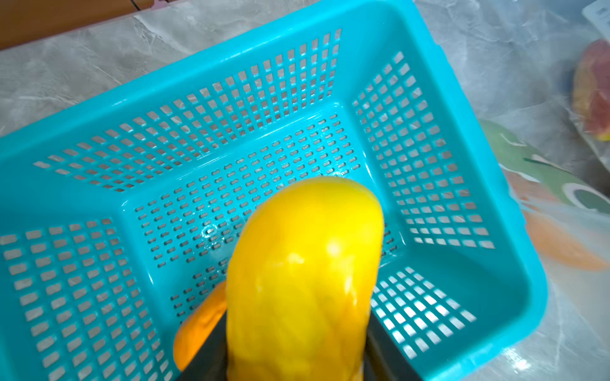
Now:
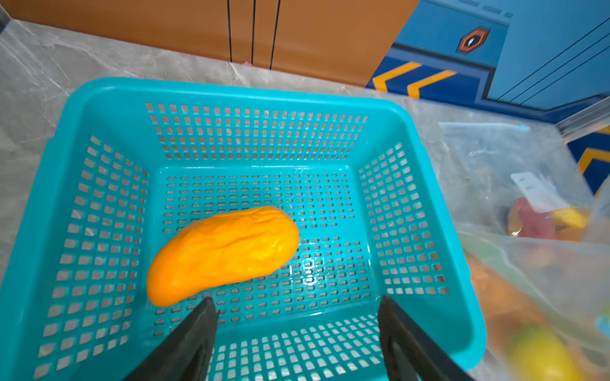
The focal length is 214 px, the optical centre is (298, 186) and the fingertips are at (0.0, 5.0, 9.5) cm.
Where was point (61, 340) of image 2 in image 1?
out of view
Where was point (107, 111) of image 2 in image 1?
[1, 199]
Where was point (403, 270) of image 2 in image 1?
[426, 209]
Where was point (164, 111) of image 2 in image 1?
[78, 154]
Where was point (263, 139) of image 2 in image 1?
[222, 121]
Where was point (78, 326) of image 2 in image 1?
out of view
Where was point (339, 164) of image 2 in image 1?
[324, 104]
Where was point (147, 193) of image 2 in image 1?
[121, 239]
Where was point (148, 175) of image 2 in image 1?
[112, 219]
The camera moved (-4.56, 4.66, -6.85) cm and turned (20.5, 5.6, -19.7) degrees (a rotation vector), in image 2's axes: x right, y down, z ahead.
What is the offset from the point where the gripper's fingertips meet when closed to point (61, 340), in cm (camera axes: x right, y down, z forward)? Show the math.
Match in image 1: out of view, so can't triangulate
Depth by eye ≈ 14.6 cm
Right of the camera ≈ -16.2 cm
Down from the camera ≈ 9.9 cm
From the fingertips = (right, down, depth) - fingertips = (-16.2, 9.9, 14.6) - (0.0, 5.0, 9.5) = (-16.2, 4.9, 5.1) cm
Would the fingertips close on that exact spot? no
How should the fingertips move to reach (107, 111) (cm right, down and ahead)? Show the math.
Match in image 1: (1, 199)
Lens distortion: small
Without the rotation = (1, 199) rotated by (-20.5, -5.6, 19.7) degrees = (-67, 161)
Parallax in x = -67 - 107 = -174 px
Pixels from centre = -67 - 298 = -365 px
Depth = (focal length · move right - pixels from centre · move ahead) / parallax = (214 · (-4.56) - (-365) · (-6.85)) / (-174) = (-975.84 - 2500.25) / (-174) = -3476.09 / (-174) = 20.0 cm
Right of the camera ≈ -17.9 cm
Down from the camera ≈ -6.6 cm
From the fingertips = (right, down, depth) - fingertips = (-17.9, -6.6, 20.0) - (0.0, 5.0, 9.5) = (-17.9, -11.6, 10.5) cm
Would the fingertips close on that exact spot? no
